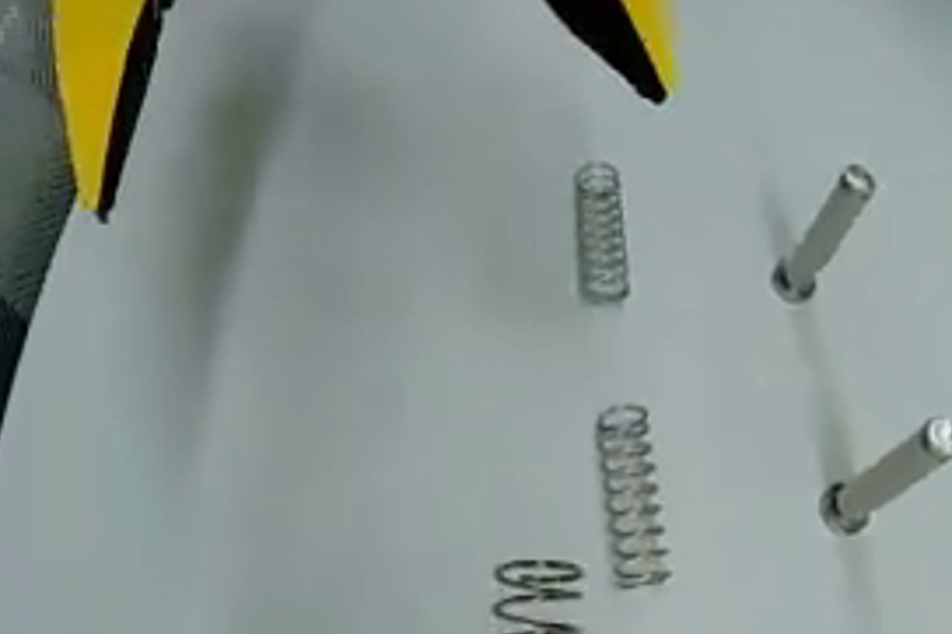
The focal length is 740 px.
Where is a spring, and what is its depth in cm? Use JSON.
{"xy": [628, 450], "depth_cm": 21.7}
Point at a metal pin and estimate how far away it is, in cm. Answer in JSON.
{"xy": [799, 274], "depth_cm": 24.1}
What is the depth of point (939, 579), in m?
0.207
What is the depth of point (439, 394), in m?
0.221
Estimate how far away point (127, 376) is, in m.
0.214
